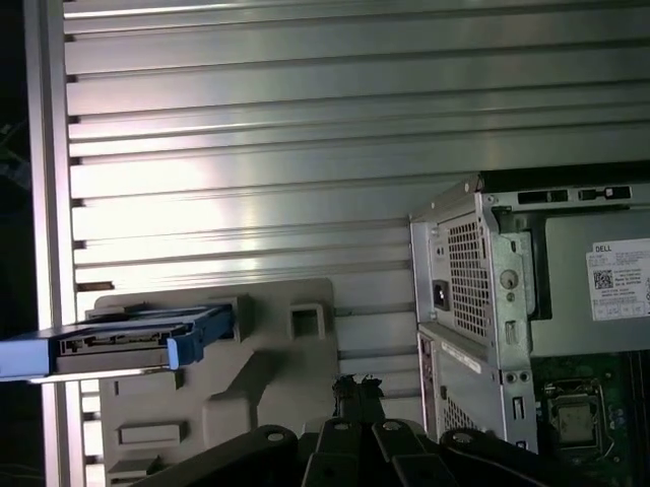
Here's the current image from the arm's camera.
the white label at 623,266 distance from lens (centimetres)	21.9
the grey metal box at 594,327 camera depth (centimetres)	21.8
camera range to the surface at 395,267 (centimetres)	37.4
